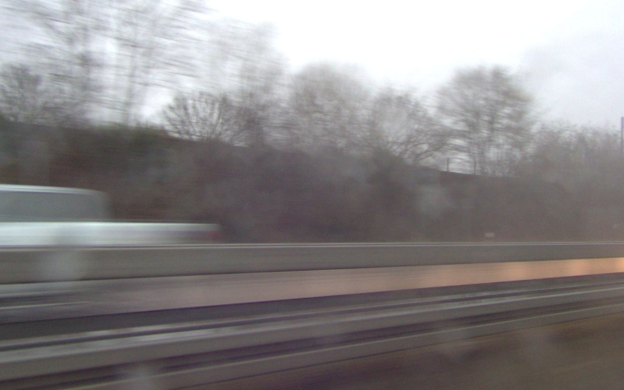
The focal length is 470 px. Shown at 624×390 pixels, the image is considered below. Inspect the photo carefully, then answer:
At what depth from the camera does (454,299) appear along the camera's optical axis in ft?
15.4

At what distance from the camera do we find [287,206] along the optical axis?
26.2 metres

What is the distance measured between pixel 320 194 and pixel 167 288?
21.6m

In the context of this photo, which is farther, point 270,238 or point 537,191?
point 537,191

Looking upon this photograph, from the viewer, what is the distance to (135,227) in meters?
6.40

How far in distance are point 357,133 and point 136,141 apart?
12723 mm

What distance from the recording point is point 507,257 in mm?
5047

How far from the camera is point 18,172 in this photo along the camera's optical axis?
63.5 feet

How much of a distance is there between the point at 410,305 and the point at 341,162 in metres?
26.5

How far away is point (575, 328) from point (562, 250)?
1.35 metres

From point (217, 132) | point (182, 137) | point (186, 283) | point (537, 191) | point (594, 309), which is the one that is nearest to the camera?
point (186, 283)

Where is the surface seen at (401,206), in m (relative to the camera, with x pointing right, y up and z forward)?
(5.70, -0.71, 30.64)

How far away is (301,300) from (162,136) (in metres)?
21.5

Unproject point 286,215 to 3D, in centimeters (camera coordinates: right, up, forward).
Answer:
(-138, -105, 2525)

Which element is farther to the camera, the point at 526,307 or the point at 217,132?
the point at 217,132

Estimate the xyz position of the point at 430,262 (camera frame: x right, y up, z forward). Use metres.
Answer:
(1.10, -0.60, 4.43)

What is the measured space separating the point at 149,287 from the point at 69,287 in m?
0.45

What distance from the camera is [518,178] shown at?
3428cm

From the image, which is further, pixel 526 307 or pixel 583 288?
pixel 583 288

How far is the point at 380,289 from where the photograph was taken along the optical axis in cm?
438

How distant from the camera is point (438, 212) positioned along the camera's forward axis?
32.8 metres

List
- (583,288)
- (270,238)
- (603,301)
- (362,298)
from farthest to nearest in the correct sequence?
(603,301), (583,288), (362,298), (270,238)

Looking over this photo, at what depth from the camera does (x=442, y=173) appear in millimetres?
31850
